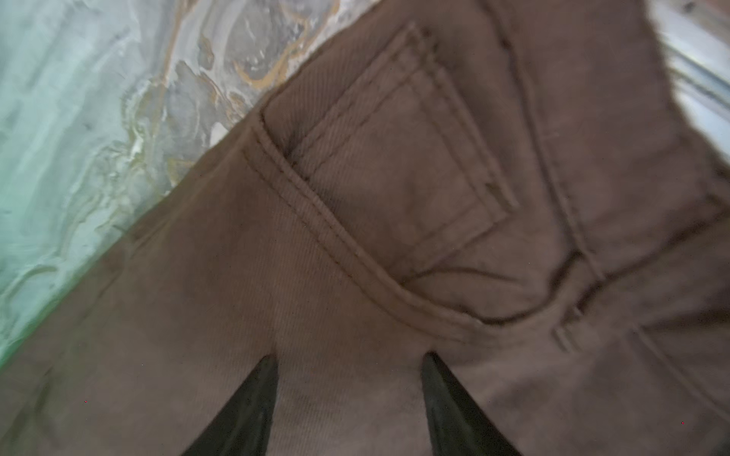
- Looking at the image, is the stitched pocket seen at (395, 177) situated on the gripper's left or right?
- right
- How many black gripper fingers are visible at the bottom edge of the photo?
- There are two black gripper fingers visible.
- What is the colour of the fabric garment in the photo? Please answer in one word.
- Brown
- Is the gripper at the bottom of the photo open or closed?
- The gripper is open.
